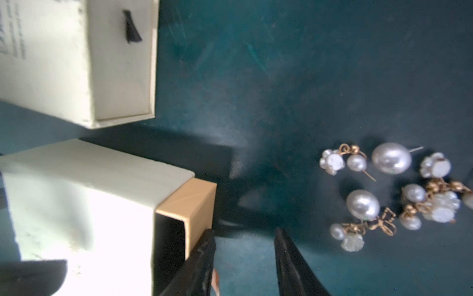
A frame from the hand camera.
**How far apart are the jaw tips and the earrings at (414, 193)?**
Around 9.3cm.

